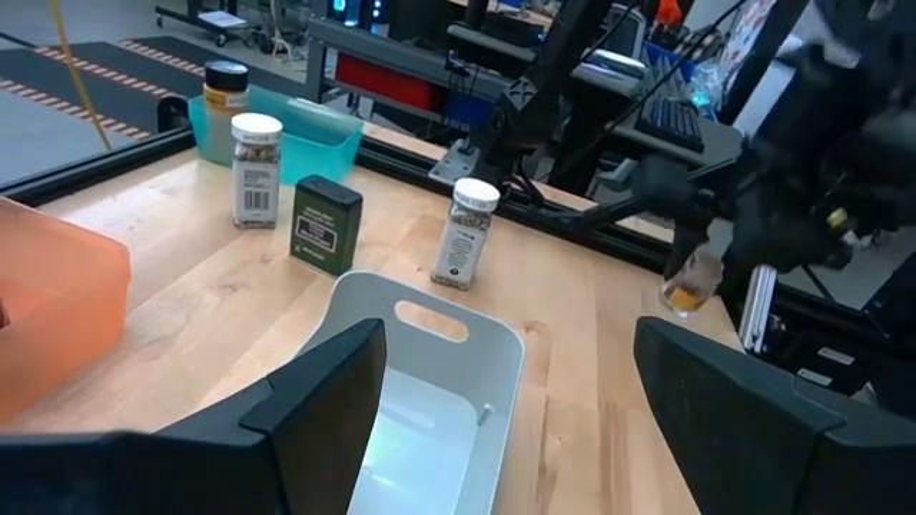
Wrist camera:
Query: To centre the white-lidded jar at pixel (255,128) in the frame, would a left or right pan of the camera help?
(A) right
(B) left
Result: (B)
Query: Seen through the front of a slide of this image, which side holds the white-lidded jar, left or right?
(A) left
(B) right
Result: (A)
